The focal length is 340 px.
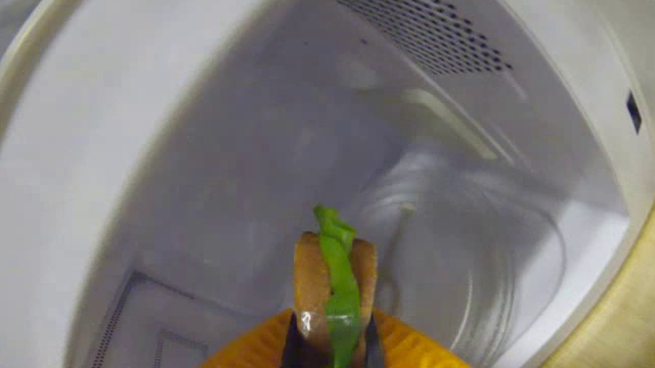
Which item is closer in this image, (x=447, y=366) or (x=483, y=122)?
(x=447, y=366)

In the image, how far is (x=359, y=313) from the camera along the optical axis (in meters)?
0.106

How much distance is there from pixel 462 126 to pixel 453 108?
0.021m

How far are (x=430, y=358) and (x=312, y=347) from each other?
0.042 m

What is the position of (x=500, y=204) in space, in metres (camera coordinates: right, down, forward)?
(0.116, 0.016, 0.197)

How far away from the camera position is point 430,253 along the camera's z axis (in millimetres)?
228

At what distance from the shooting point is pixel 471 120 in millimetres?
156

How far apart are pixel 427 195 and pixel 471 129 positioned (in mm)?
111

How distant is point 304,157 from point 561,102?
258mm

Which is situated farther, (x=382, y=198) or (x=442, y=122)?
(x=382, y=198)

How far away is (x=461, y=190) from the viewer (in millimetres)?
237

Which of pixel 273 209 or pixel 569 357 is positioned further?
pixel 273 209

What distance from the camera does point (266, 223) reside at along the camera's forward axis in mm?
323

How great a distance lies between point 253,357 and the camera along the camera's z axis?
0.092 meters

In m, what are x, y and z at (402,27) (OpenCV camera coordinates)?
(0.028, -0.066, 0.106)

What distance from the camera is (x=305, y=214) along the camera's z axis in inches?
13.50

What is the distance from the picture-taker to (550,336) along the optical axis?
11.4cm

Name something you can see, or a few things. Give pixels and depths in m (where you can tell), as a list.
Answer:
- food (334, 297): 0.109 m
- glass turntable (472, 259)
